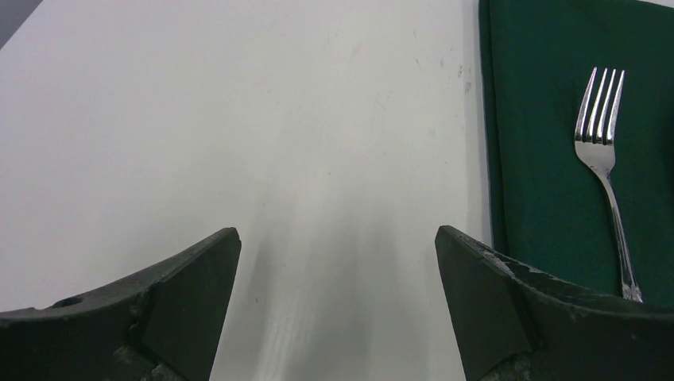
Which way, and how far, should the hand shift sideways to be centered on the ornate silver fork (cm)? Number only. Count right as positive.
16.6
What lateral offset do the fingertips have to make up to be aligned with the green cloth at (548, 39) (cm)? Number only. Count right as positive.
16.4
Looking down the gripper's axis, how far ahead of the tips is the ornate silver fork (cm)? Number only.
7.8
In the direction the gripper is pointing, how far off is the green cloth (cm)? Number only.
17.8
